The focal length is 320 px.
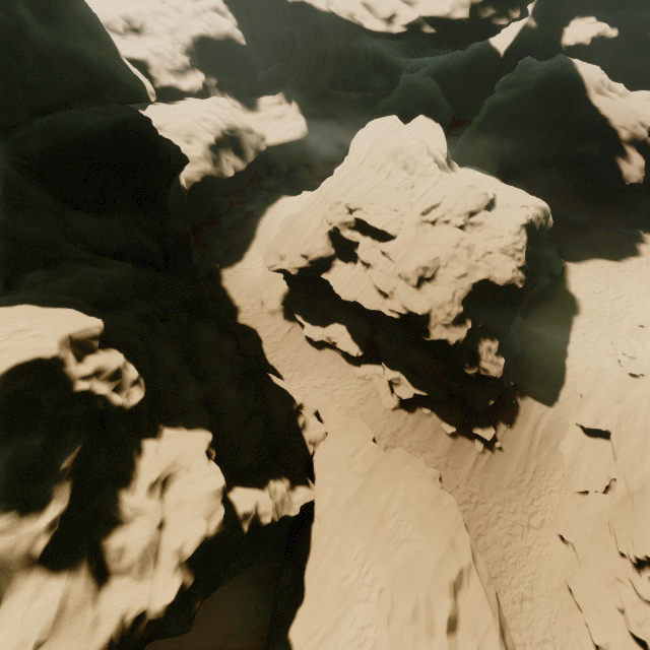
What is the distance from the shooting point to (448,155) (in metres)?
24.2

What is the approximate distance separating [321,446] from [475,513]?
318 inches

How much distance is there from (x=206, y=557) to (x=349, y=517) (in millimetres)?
4607

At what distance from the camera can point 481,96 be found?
4616 cm

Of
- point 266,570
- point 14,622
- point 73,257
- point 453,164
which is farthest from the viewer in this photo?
point 453,164

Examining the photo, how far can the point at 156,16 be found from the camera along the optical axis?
98.4ft

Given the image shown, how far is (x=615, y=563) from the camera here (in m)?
12.7

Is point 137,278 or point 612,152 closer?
point 137,278

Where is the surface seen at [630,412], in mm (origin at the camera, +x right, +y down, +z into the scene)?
(14423, 4152, 15359)

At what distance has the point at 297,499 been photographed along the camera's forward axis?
11.1 meters

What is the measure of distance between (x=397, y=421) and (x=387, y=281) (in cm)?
735

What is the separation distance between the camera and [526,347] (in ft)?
65.0

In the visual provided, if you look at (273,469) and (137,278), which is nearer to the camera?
(273,469)

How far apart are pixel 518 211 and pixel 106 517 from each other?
22.8 metres

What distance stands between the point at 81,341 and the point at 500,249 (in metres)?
18.8

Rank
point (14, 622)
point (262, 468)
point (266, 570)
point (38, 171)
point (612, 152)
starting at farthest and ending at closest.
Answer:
point (612, 152) → point (38, 171) → point (266, 570) → point (262, 468) → point (14, 622)

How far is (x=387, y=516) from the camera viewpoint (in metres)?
10.9

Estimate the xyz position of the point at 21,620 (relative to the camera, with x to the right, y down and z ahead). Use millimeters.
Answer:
(-5014, 4879, 5375)

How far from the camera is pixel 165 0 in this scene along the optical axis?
3117 centimetres

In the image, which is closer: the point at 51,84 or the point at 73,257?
the point at 73,257

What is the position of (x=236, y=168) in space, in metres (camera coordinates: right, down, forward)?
(-7.75, -13.69, 28.36)

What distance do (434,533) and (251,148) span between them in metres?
31.9

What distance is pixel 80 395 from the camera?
719 cm
